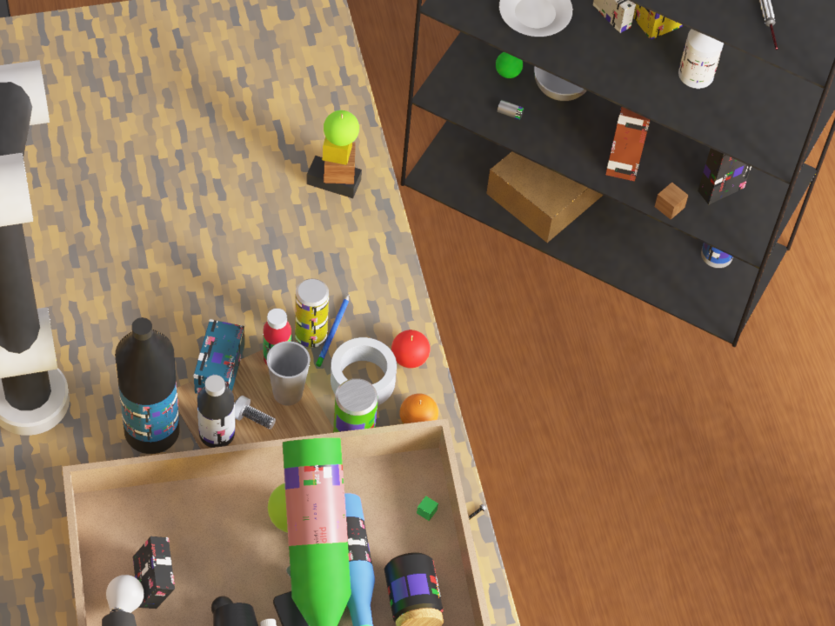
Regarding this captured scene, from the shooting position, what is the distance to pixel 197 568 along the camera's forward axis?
3198mm

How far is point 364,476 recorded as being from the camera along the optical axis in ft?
10.824

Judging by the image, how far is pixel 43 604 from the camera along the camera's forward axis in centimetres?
315.4

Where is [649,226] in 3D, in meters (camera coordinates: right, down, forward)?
(0.504, -0.188, 4.554)

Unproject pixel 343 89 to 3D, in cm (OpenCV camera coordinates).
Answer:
(-13.2, -39.6, 371.4)

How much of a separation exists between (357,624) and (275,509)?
218mm

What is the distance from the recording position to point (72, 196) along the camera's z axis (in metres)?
3.556

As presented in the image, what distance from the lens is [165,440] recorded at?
328.0 cm

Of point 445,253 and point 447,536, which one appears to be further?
point 445,253

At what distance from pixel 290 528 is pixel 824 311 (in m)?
1.758

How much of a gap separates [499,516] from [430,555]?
36.96 inches

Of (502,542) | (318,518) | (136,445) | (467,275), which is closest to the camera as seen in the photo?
(318,518)

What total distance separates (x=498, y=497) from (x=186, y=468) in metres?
1.078

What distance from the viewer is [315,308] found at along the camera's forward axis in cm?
331.9

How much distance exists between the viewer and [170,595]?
3171 millimetres

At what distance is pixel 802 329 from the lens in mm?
4440
